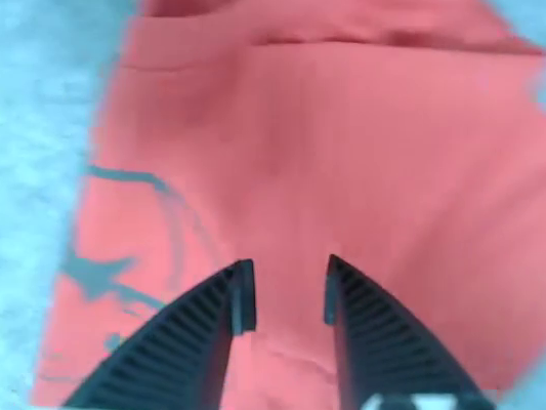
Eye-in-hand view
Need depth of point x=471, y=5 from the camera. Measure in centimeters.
14 centimeters
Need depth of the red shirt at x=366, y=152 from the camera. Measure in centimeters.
16 centimeters
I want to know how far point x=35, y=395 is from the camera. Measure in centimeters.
22 centimeters
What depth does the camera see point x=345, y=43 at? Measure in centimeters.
15 centimeters
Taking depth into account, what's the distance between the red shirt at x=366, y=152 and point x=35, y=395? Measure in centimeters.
18 centimeters
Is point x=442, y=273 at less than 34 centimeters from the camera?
Yes
